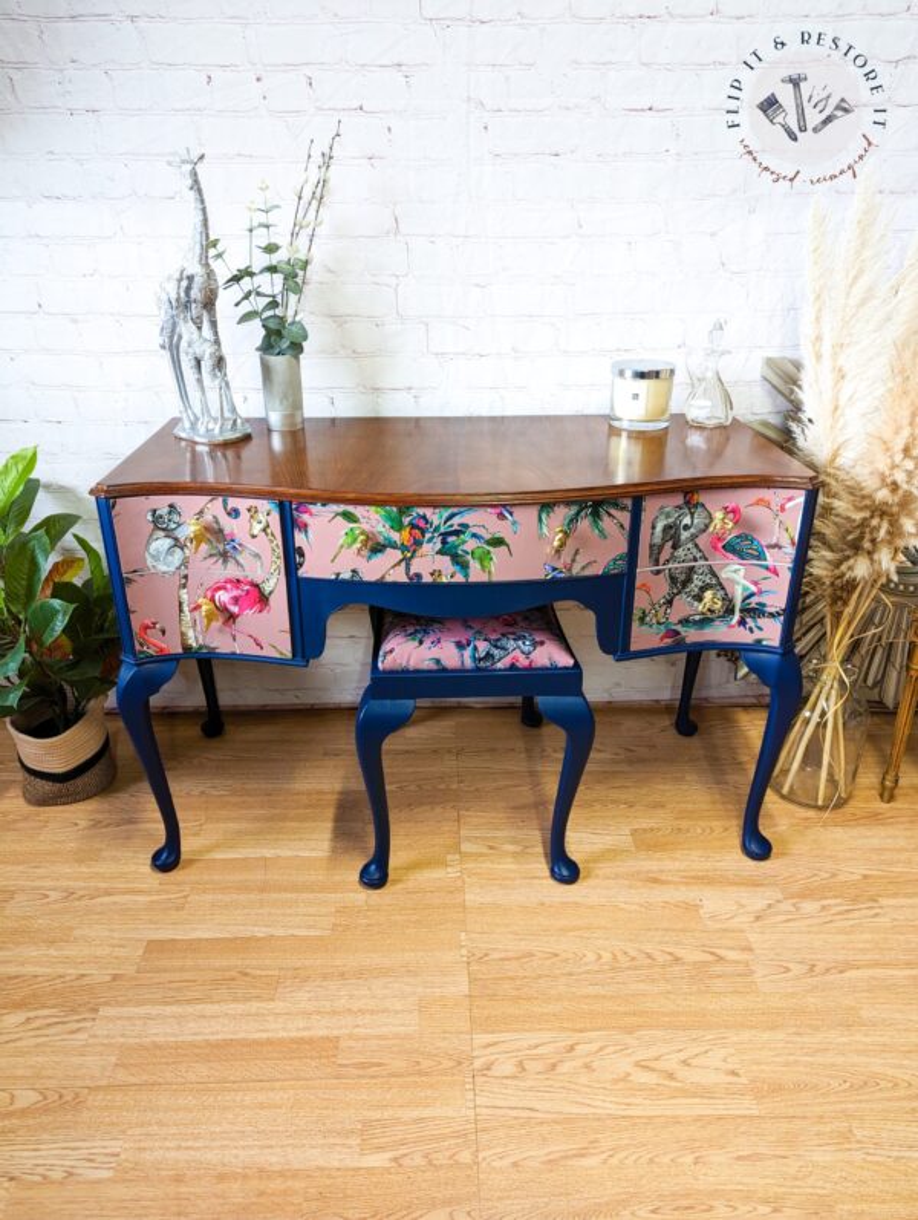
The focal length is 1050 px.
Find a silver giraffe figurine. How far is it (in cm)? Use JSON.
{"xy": [196, 332], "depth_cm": 180.3}
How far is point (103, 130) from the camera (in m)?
1.92
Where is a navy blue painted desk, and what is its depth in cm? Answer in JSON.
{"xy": [455, 551], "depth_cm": 167.5}
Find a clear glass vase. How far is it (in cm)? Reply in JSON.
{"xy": [823, 738], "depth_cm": 208.6}
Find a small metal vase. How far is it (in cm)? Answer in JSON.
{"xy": [282, 392], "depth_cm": 191.9}
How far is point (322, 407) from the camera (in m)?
2.13
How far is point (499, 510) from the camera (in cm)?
165.4
